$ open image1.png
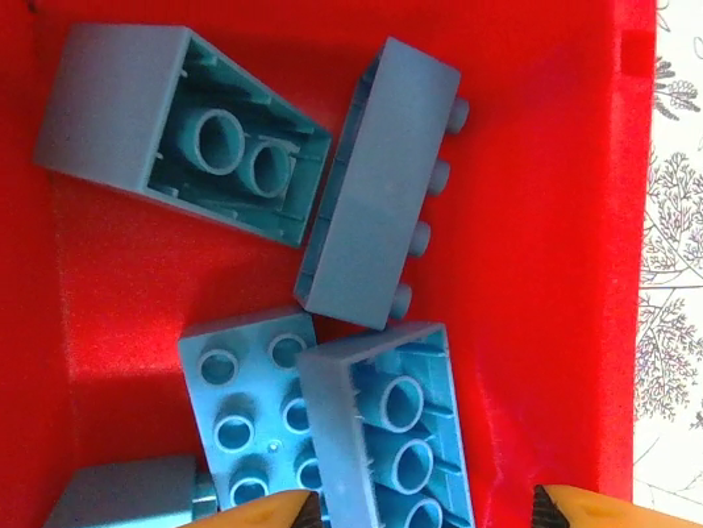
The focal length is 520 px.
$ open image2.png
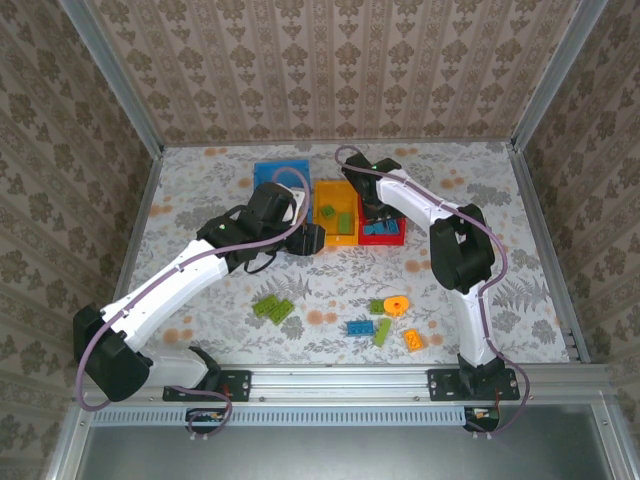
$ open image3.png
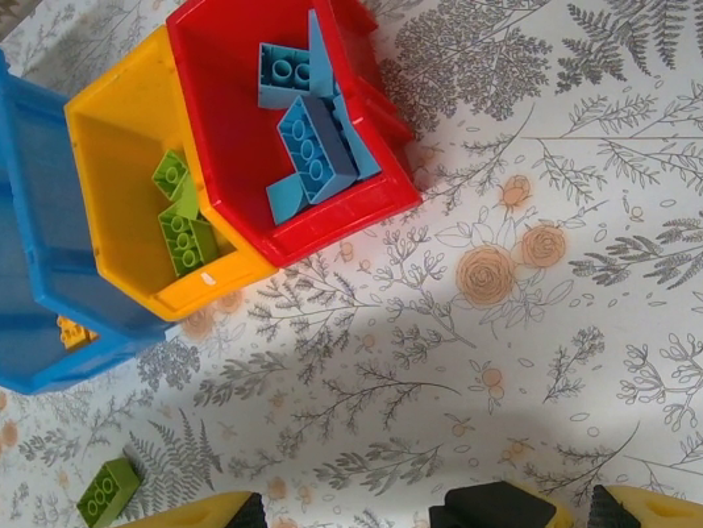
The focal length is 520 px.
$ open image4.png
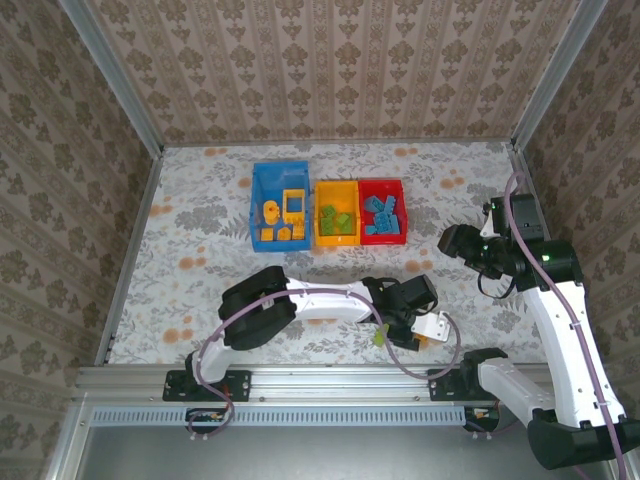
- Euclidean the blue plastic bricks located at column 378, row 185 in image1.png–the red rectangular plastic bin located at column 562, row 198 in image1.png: 4 cm
